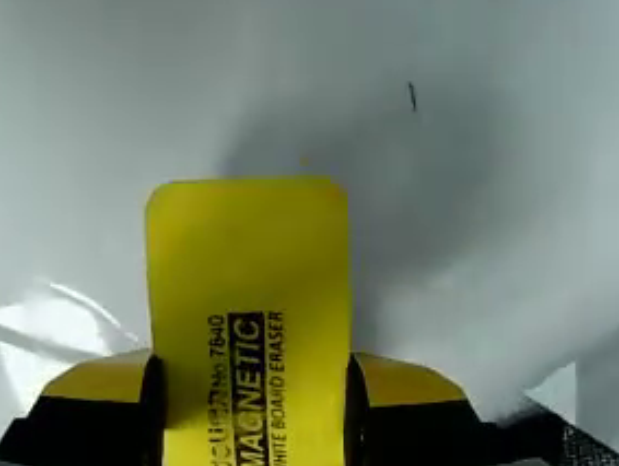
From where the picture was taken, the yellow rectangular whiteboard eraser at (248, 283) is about 3.9 inches away.
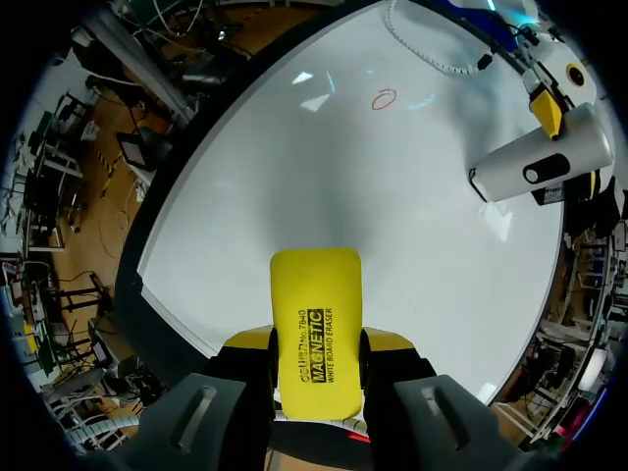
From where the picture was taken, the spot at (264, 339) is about 3.3 inches away.
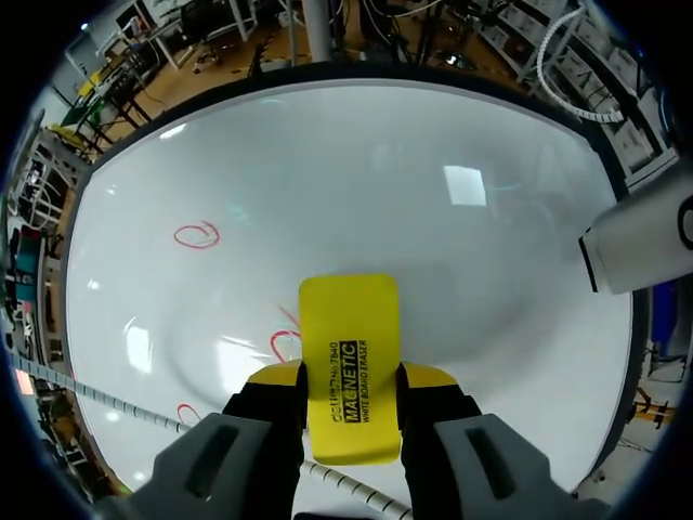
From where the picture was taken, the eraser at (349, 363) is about 3.6 inches away.
